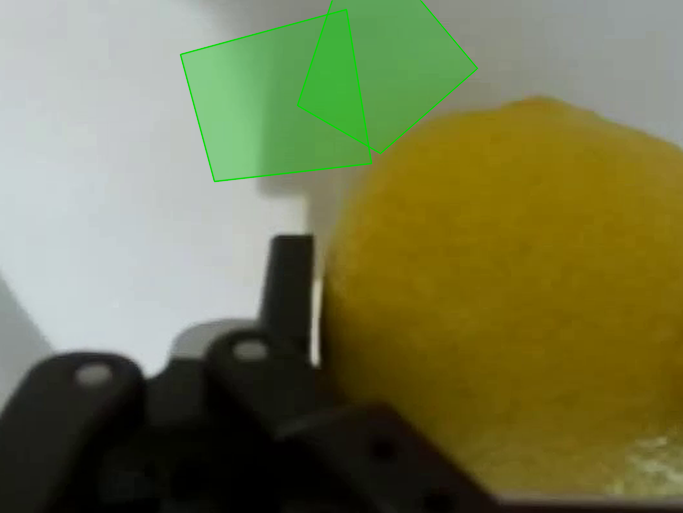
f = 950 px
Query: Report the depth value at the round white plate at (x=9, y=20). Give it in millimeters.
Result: 161 mm
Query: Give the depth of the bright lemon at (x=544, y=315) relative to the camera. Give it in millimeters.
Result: 134 mm
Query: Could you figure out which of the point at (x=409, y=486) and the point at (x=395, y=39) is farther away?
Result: the point at (x=395, y=39)
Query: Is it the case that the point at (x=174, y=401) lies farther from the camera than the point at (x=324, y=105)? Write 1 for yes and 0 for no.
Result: 0
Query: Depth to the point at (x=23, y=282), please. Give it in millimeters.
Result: 172 mm
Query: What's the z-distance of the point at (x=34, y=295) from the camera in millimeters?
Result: 173 mm
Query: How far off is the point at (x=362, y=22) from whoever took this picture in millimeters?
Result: 172 mm
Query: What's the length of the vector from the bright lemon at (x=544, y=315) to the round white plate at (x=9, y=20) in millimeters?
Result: 102 mm
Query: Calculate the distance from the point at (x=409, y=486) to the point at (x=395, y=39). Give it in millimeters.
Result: 104 mm
